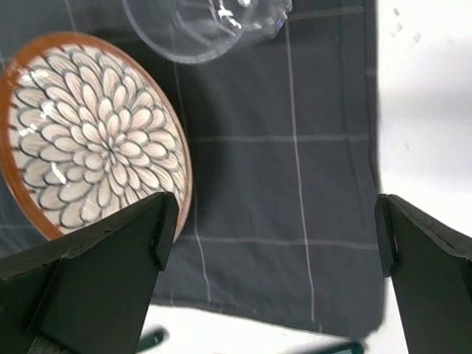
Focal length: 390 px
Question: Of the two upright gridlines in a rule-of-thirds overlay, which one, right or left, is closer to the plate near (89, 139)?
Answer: left

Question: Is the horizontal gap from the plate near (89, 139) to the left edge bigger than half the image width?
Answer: no

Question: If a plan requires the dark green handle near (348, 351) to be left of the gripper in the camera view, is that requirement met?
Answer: no

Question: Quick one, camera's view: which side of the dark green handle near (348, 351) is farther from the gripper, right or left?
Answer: right

